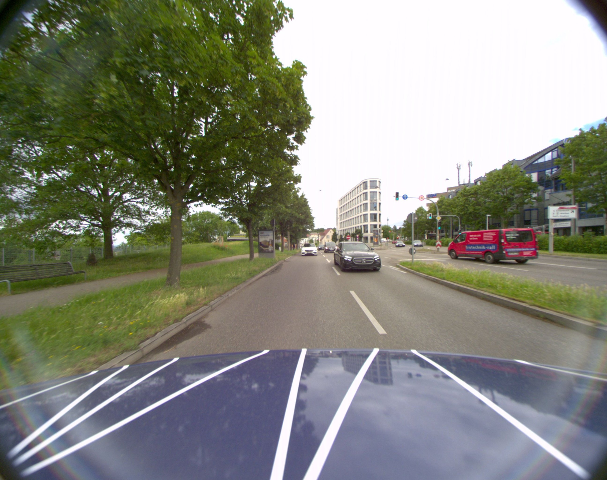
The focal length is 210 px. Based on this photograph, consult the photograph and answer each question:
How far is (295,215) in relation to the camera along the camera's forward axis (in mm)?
26172

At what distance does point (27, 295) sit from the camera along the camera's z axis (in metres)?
6.61

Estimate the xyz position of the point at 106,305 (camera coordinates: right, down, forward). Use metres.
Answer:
(-4.56, 1.46, 4.91)

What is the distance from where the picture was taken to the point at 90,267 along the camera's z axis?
11.3 meters

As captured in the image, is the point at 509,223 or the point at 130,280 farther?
the point at 509,223

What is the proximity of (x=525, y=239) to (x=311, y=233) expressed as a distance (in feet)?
144

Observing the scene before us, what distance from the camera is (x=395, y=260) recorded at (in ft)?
60.4

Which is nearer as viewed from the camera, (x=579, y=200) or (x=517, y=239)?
(x=517, y=239)

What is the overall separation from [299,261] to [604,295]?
1453 centimetres

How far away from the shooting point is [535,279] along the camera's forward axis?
8.75 metres

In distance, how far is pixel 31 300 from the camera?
6.24m

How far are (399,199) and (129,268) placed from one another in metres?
23.4

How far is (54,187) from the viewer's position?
31.3 feet

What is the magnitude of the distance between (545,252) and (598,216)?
23.1 metres

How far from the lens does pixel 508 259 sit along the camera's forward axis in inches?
431

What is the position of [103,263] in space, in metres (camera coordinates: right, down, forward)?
(-12.11, 1.28, 12.80)

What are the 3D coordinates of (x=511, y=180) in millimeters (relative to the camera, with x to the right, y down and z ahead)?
(34113, -10250, 35197)

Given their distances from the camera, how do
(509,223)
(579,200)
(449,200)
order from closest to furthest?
(579,200)
(509,223)
(449,200)

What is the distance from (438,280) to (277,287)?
6264 millimetres

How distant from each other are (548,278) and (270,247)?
1578 cm

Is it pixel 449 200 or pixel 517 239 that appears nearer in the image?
pixel 517 239

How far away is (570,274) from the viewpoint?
30.9ft

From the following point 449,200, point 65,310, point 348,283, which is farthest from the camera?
point 449,200
